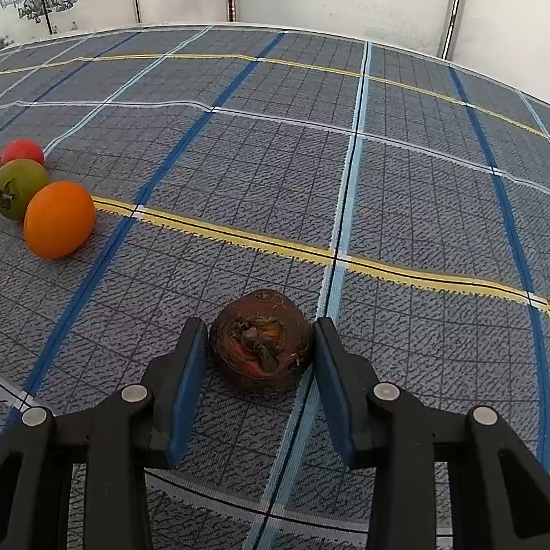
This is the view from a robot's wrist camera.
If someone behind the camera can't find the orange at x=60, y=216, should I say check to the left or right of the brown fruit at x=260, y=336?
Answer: Left
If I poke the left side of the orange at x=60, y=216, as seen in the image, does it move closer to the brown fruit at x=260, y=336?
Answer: Yes
